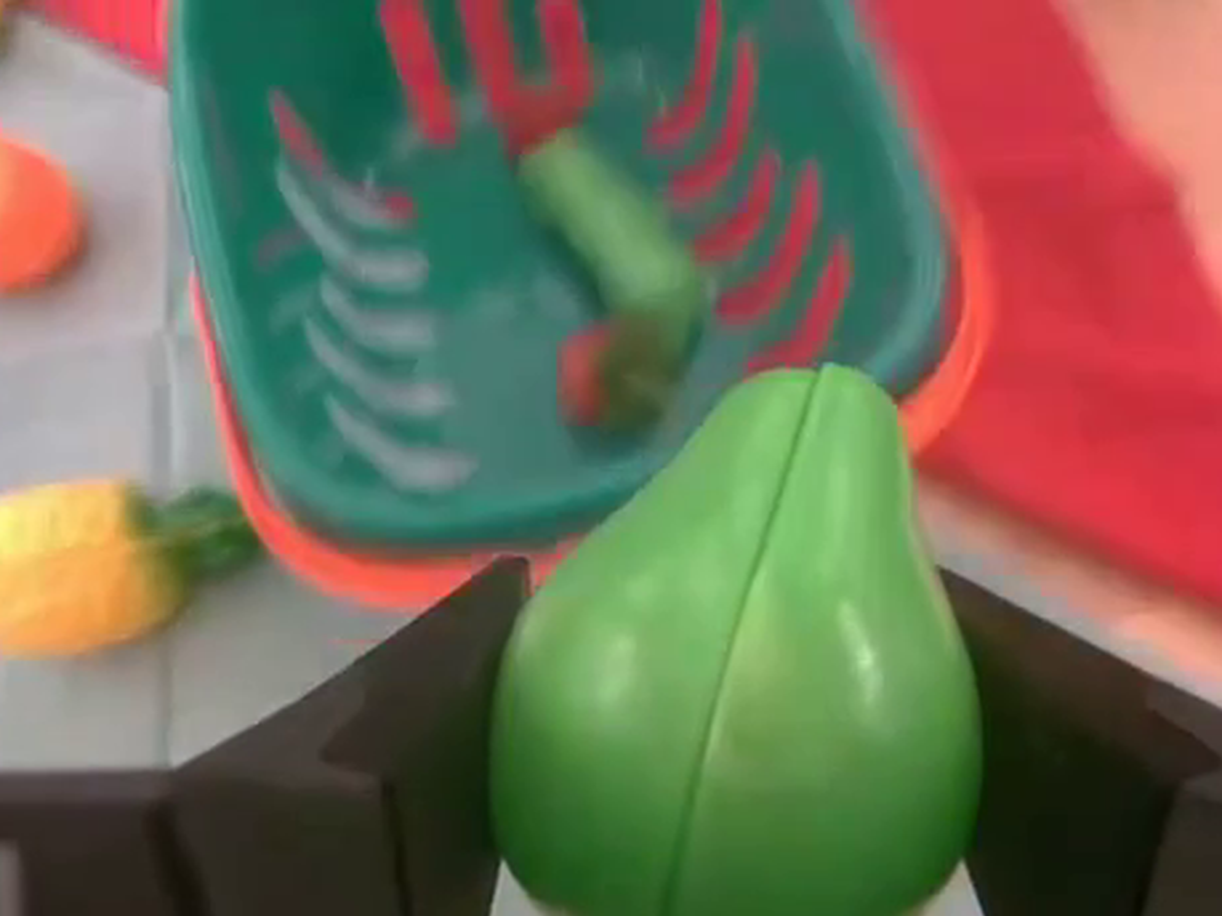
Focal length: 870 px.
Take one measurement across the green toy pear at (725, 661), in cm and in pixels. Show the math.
Real size ≈ 4.5 cm
Endpoints: (501, 661), (970, 661)
Size in pixels = 970 - 501 = 469 px
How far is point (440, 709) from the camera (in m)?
0.07
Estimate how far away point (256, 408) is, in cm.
18.1
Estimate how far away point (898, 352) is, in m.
0.18
